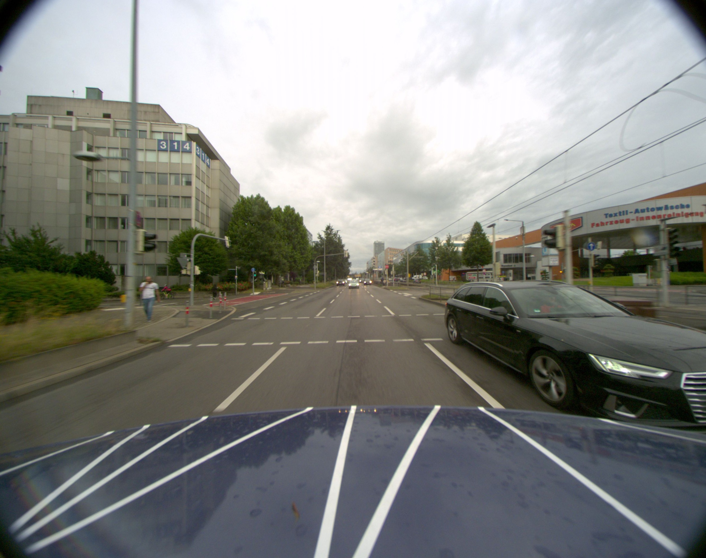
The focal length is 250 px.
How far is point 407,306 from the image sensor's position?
14.3 metres

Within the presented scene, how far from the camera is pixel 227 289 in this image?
116 ft

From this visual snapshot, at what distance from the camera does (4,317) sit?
884 centimetres

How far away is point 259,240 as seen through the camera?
115 feet

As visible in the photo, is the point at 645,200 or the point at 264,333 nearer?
the point at 264,333

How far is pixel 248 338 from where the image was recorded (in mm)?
7456

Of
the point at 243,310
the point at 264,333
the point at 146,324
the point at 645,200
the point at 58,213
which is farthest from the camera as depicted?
the point at 645,200

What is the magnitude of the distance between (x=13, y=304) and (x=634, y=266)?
394ft

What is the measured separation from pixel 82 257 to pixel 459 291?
4237 centimetres

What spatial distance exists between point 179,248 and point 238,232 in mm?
11385

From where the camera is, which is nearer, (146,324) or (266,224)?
(146,324)

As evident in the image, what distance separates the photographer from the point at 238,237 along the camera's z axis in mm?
39789

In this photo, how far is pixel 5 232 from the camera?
2838 cm

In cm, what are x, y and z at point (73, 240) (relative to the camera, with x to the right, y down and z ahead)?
(-3812, -560, 3363)

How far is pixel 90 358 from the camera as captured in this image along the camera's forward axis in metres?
5.07

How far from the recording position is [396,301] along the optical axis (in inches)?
656

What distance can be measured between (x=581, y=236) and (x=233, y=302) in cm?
7700

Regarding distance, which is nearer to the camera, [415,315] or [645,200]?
[415,315]

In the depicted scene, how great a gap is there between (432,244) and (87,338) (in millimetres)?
80687

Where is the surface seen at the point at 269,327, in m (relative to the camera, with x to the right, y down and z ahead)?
(-3.13, 1.69, 9.11)

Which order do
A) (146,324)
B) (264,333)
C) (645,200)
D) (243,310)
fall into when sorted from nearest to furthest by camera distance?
1. (264,333)
2. (146,324)
3. (243,310)
4. (645,200)

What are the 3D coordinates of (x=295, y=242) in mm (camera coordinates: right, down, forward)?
(-11411, -7747, 48345)

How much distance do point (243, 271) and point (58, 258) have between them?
20844 millimetres
